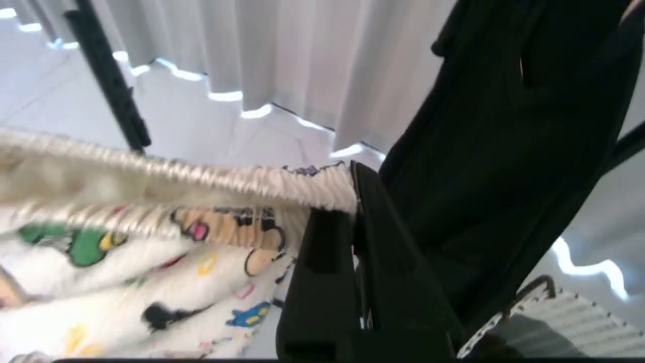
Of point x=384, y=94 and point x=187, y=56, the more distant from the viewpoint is point x=187, y=56.
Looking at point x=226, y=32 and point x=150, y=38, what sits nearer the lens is point x=226, y=32.
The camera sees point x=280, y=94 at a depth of 1.40 m.
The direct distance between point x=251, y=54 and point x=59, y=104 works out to 0.78 m.
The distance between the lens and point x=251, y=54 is 1.22 m.
